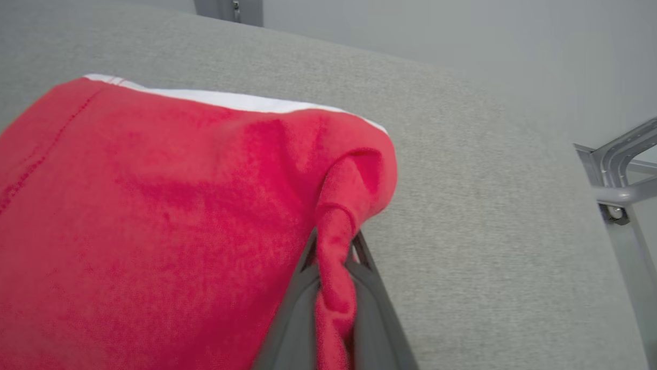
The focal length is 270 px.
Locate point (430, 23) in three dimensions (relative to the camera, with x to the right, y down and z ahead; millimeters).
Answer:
(180, -284, 481)

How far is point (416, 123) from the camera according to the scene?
0.212 m

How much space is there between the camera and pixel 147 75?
0.587 feet

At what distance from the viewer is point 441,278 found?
6.18 inches

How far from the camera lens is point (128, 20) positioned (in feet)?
0.672

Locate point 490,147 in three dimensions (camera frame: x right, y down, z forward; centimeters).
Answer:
(13.6, -3.2, 22.1)

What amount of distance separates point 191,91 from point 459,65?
1.780 ft

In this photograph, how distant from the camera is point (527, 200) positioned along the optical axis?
20.4 centimetres

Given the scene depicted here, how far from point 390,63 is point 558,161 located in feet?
0.589

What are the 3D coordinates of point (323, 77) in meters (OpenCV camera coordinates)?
(-0.004, -0.084, 0.215)

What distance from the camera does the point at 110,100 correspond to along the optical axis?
150 mm

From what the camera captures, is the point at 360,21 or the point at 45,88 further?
the point at 360,21

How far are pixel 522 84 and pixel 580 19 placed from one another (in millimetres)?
144

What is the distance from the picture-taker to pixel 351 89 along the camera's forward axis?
21.4cm

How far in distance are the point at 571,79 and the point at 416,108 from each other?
0.562 m

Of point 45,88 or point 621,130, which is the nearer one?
point 45,88

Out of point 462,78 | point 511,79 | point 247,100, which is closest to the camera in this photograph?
point 247,100

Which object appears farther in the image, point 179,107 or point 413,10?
point 413,10

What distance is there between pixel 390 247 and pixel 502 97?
212 millimetres

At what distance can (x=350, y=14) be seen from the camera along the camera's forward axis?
48.2cm

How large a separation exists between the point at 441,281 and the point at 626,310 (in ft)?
0.572

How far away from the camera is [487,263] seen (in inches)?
6.70

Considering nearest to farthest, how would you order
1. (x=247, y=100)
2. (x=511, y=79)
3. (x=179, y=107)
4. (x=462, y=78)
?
1. (x=179, y=107)
2. (x=247, y=100)
3. (x=462, y=78)
4. (x=511, y=79)
